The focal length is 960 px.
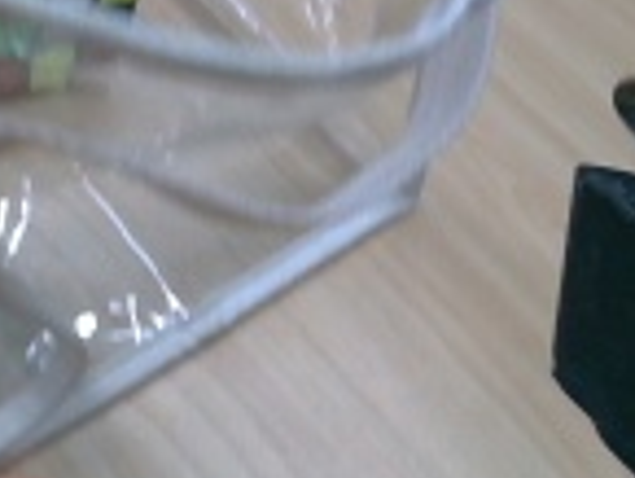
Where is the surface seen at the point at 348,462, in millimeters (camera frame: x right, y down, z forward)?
(8, 67, 297)

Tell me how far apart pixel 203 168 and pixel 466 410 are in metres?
0.120

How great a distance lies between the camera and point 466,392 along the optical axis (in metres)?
0.326

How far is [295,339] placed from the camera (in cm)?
31.5

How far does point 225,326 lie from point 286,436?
39 millimetres

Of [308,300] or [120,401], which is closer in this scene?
[120,401]

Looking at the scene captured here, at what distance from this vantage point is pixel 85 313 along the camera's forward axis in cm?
29.2

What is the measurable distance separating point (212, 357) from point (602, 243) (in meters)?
0.221

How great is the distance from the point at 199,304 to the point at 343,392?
0.174 feet

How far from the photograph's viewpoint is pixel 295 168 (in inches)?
14.02

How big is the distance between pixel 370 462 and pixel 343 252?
0.250ft

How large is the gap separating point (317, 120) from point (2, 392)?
6.50 inches

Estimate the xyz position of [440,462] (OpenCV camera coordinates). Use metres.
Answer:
(0.036, 0.068, 0.307)

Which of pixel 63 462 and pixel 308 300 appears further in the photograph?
pixel 308 300

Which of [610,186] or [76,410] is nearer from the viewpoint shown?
[610,186]

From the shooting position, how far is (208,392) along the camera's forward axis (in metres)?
0.293

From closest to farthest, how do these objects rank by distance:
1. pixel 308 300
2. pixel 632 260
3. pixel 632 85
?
pixel 632 260, pixel 308 300, pixel 632 85

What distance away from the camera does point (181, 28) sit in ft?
1.242

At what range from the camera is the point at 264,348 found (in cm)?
30.9

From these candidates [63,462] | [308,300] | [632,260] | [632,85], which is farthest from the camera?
[632,85]

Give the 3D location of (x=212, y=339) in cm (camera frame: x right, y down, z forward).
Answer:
(-3.4, 3.2, 30.4)

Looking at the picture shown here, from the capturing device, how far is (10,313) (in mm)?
284

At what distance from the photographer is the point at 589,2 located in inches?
19.01
